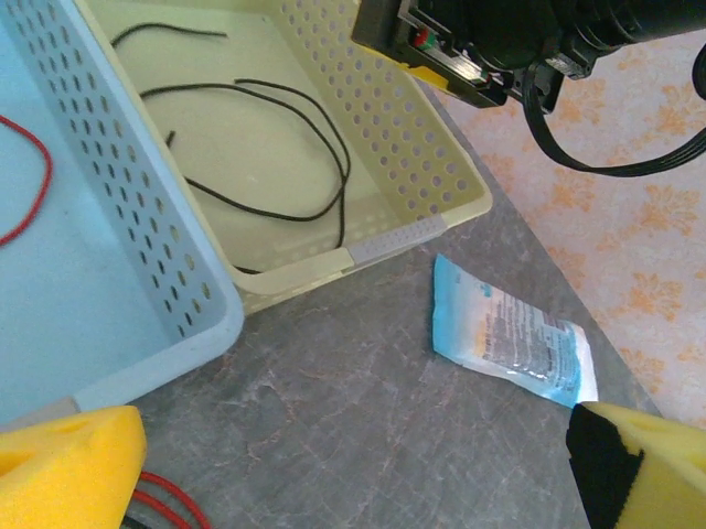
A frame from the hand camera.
- What's the depth of the blue basket at pixel <134, 231> in this frame?
- 22.5 cm.
- Along the viewing direction, how far away is the point at <205, 309>?
- 18.8 cm.
- Give me the depth of the point at <209, 271>.
- 17.6 cm.
- Can you tell if the point at <40, 204> is closer to the camera than the point at <302, 305>? True or false?
- True.
- Give me the depth of the point at <434, 260>.
- 37.0 cm.
- What's nearer the camera in this picture, the point at <634, 250> or the point at <413, 393>?
- The point at <413, 393>.
- Not the pixel distance, the real one: how far is the blue basket at pixel <134, 231> from the point at <205, 309>?
- 7.2 cm.
